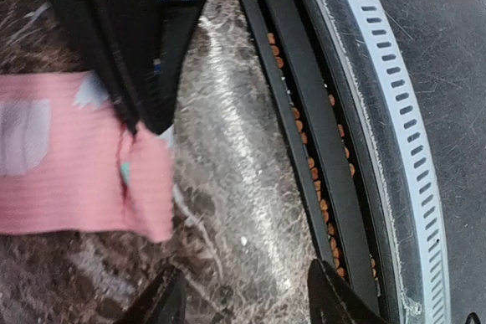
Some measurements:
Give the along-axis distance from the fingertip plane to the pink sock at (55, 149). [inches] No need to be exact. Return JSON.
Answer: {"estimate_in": 2}
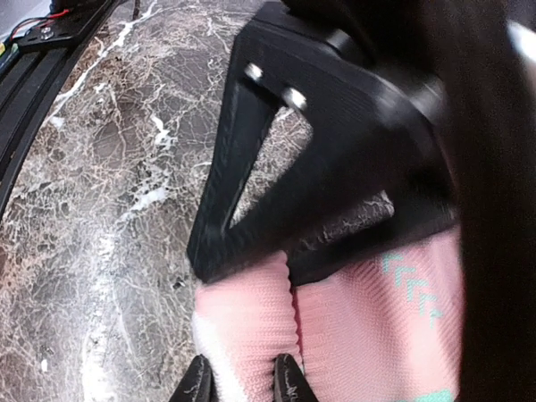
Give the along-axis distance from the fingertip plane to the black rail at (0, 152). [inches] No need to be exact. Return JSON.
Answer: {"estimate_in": 3}
